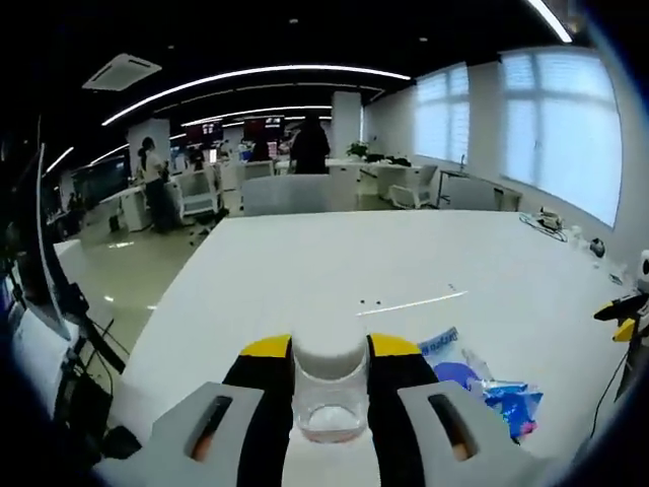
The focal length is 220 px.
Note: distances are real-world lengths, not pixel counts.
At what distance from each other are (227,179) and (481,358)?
4883 mm

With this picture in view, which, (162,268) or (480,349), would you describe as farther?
(162,268)

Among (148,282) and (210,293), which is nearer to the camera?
(210,293)

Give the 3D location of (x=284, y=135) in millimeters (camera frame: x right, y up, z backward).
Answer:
(-733, 1664, -3040)

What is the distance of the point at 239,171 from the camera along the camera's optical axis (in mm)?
2287

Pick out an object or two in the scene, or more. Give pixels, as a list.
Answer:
- small clear plastic cup (330, 397)

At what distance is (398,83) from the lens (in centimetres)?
383.8

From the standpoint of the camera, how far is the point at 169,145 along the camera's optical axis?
10.428 feet

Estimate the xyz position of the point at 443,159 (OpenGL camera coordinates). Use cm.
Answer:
(193.4, 139.0, -312.3)

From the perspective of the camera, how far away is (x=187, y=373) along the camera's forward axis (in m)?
0.238

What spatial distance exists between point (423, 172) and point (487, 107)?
150.6cm

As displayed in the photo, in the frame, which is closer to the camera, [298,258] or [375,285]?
[375,285]

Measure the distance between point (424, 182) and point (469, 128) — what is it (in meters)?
1.323

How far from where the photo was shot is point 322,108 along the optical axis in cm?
496.6

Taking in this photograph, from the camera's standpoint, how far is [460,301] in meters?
0.404

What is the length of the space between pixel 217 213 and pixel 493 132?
3738 mm

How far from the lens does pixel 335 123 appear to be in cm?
504.7

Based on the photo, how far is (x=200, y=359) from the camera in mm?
271
